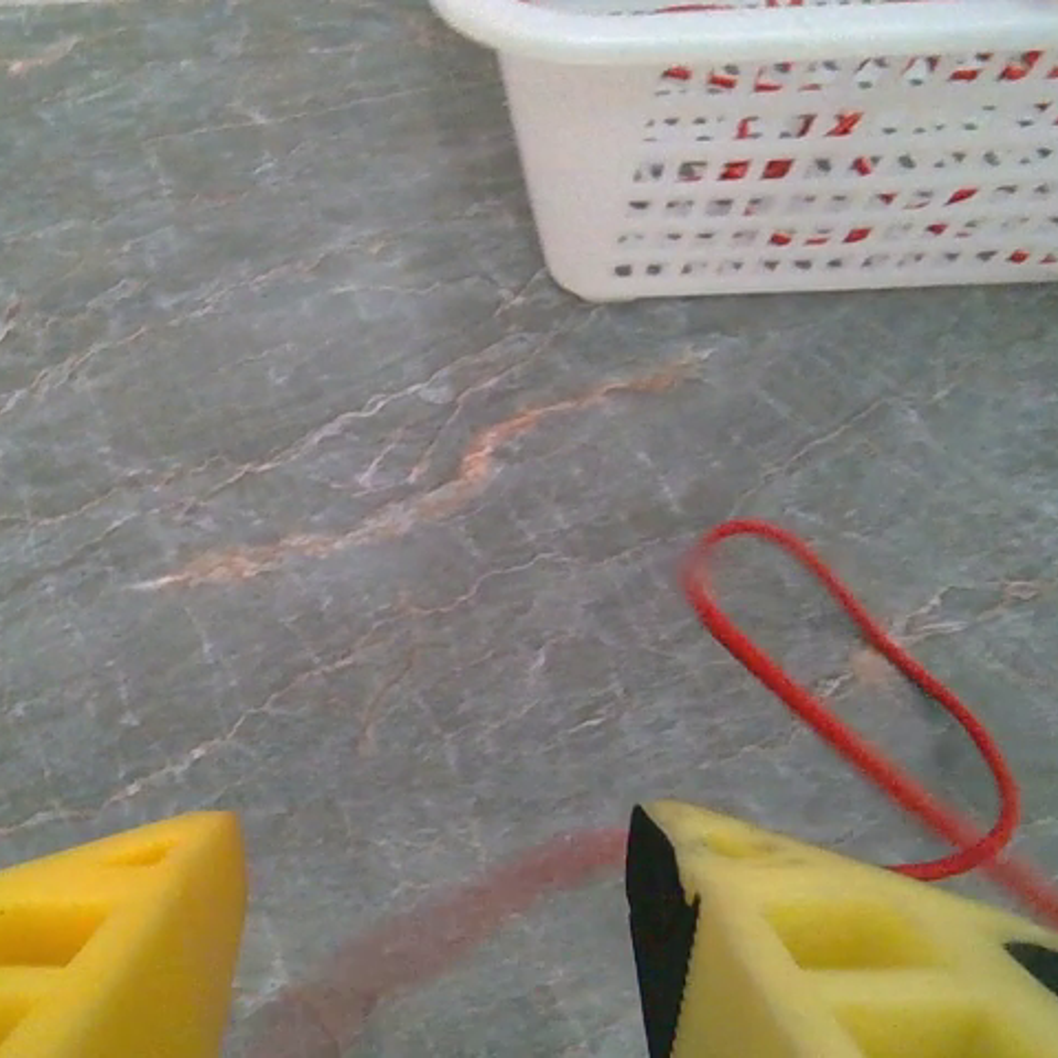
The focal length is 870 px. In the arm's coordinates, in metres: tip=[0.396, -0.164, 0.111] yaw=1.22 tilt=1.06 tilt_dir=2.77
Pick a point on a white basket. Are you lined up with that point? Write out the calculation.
White basket: at (730, 148)
Where the gripper would land if lowered vertically: (425, 980)
Offset right in the image ≈ 0.073 m
Offset up in the image ≈ 0.165 m
Image right, in the arm's axes = (cos(yaw), sin(yaw)) = (cos(1.22), sin(1.22)) = (0.344, 0.939)
Image up, in the arm's axes = (-sin(yaw), cos(yaw)) = (-0.939, 0.344)
Move = offset right × image right + offset up × image up = 0.073 × (0.344, 0.939) + 0.165 × (-0.939, 0.344) = (-0.130, 0.125) m
Goal = tip + move = (0.396, -0.164) + (-0.130, 0.125) = (0.266, -0.039) m
Length of the move = √((-0.130)² + 0.125²) = 0.180 m
Lined up (within 0.02 m)? 0.180 ≥ 0.02, so no
